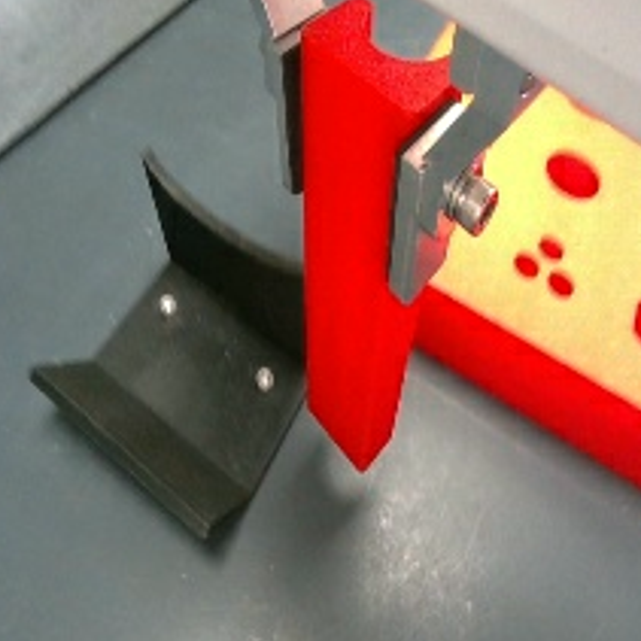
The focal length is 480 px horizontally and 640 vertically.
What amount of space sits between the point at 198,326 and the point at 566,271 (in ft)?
0.72

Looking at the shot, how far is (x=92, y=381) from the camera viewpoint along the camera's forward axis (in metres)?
0.27

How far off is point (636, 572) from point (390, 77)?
0.24m

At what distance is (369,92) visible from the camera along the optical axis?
0.393ft

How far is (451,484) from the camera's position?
10.37 inches

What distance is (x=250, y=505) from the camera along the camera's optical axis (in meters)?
0.26

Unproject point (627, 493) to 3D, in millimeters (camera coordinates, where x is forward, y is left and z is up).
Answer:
(260, -173, -73)

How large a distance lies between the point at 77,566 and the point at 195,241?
0.14 metres

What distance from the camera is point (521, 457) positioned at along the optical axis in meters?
0.27

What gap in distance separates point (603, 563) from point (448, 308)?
129 millimetres

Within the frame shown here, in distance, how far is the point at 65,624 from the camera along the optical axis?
0.23 metres

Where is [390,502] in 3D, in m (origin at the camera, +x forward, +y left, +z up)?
(0.259, -0.038, -0.075)

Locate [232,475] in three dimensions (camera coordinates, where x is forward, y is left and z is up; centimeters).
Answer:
(25.8, 4.7, -6.3)

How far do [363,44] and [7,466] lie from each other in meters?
0.26

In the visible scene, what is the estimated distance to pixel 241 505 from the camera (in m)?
0.25

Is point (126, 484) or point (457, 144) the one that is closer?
point (457, 144)

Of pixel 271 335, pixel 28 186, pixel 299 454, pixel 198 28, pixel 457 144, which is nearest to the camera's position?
pixel 457 144

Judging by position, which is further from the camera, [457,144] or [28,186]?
[28,186]

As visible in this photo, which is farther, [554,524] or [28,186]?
[28,186]

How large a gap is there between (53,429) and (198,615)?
12.0cm

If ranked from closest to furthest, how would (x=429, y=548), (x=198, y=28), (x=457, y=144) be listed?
1. (x=457, y=144)
2. (x=429, y=548)
3. (x=198, y=28)

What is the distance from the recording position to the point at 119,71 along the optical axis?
426mm

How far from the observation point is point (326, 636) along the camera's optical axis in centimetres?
23.1
